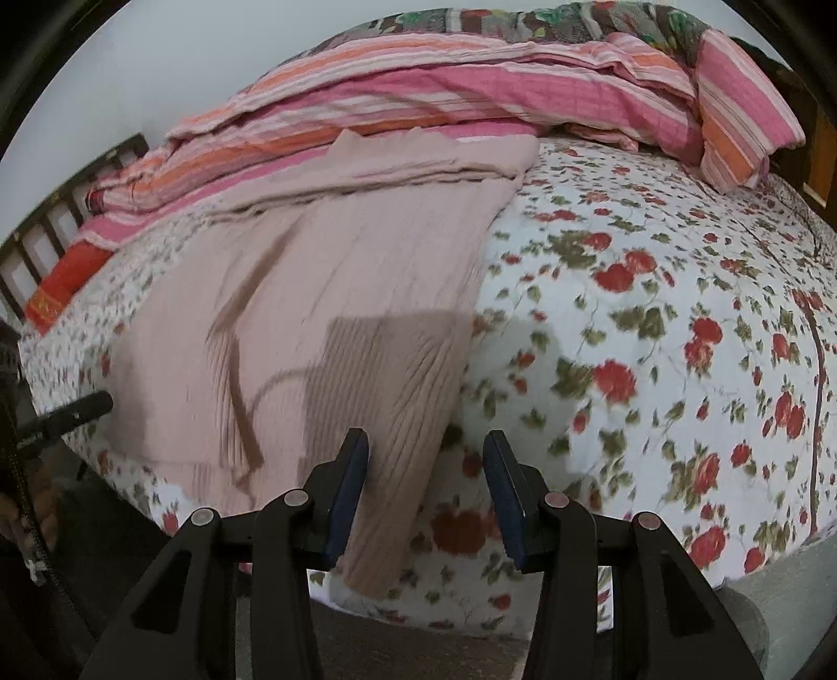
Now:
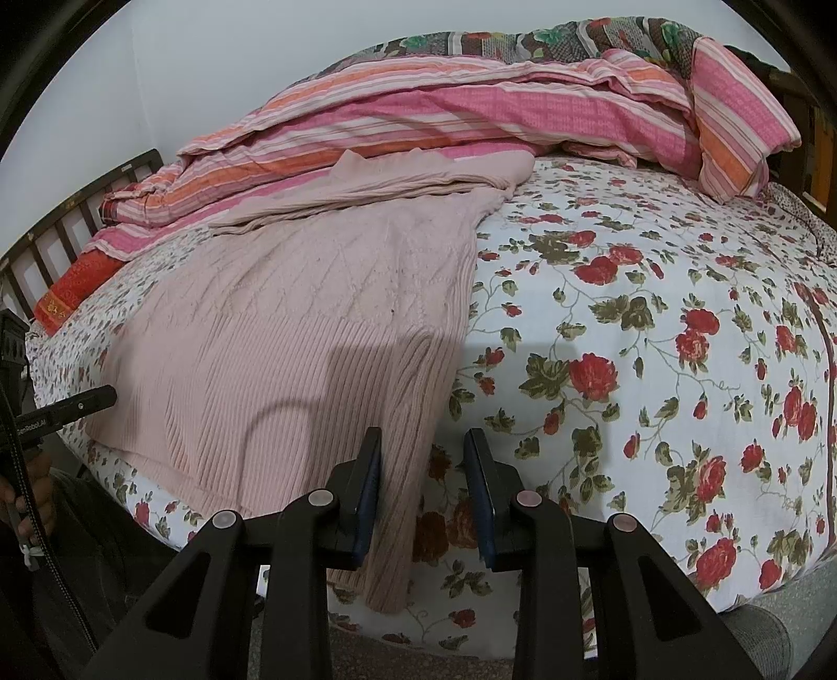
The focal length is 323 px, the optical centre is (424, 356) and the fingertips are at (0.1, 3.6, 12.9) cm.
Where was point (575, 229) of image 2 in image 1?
[589, 228]
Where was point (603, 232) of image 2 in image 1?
[617, 234]
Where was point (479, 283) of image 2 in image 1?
[505, 290]
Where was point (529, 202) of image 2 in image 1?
[541, 195]
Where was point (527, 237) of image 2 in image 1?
[546, 238]
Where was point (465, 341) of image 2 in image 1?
[494, 344]
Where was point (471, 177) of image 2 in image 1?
[480, 165]
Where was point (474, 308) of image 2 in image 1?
[502, 315]
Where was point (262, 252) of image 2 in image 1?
[264, 243]
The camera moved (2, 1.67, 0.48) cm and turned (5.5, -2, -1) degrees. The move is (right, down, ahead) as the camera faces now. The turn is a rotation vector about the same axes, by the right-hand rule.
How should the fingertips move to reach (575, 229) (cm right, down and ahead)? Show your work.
Match in image 1: (589, 228)
Lens distortion: noticeable, but triangulation still works here
Without the rotation = (589, 228) rotated by (-5.5, 2, 1) degrees = (600, 264)
Disparity in y = 264 - 229 = 35 px
Pixels from centre = 264 - 356 = -92 px
Depth = (focal length × move down - pixels from centre × move ahead) / disparity = (323 × 1.67 - (-92) × 0.48) / 35 = (539.41 - (-44.16)) / 35 = 583.57 / 35 = 16.7 cm
Right of the camera ≈ 9.0 cm
Down from the camera ≈ -7.6 cm
From the fingertips = (right, down, depth) - fingertips = (9.0, -7.6, 16.7) - (0.1, 3.6, 12.9) = (8.9, -11.2, 3.8) cm
Between the fingers? no
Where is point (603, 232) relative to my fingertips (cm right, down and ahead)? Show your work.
Match in image 1: (617, 234)
Lens distortion: noticeable, but triangulation still works here
Without the rotation = (617, 234) rotated by (-5.5, 2, 1) degrees = (628, 269)
Disparity in y = 269 - 232 = 37 px
Pixels from centre = 269 - 356 = -87 px
Depth = (focal length × move down - pixels from centre × move ahead) / disparity = (323 × 1.67 - (-87) × 0.48) / 37 = (539.41 - (-41.76)) / 37 = 581.17 / 37 = 15.7 cm
Right of the camera ≈ 10.4 cm
Down from the camera ≈ -7.2 cm
From the fingertips = (right, down, depth) - fingertips = (10.4, -7.2, 15.7) - (0.1, 3.6, 12.9) = (10.3, -10.8, 2.8) cm
Between the fingers? no
